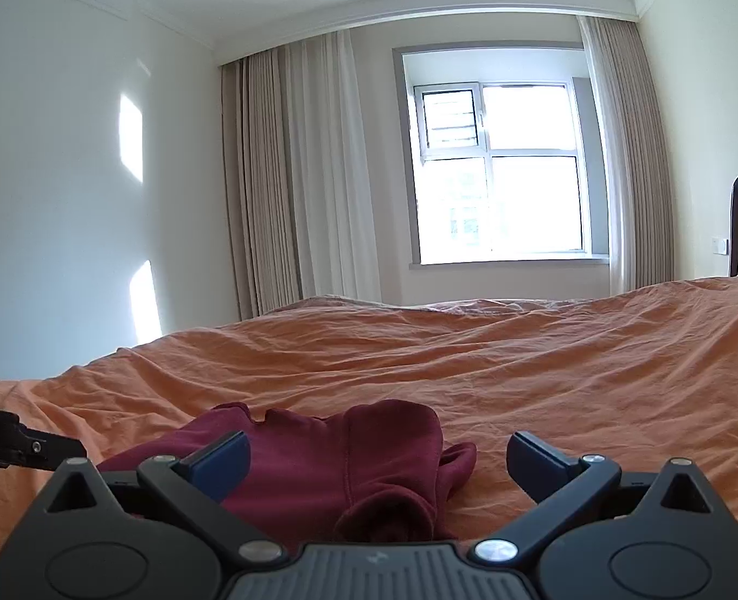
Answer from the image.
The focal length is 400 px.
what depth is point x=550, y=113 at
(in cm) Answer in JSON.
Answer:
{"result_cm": 297.2}
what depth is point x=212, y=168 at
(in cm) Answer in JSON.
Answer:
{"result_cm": 276.2}
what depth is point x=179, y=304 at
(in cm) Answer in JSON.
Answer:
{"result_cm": 237.4}
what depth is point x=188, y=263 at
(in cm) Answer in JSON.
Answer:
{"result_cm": 248.2}
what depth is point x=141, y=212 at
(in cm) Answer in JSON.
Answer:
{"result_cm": 205.8}
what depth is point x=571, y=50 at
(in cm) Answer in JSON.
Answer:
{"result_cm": 233.9}
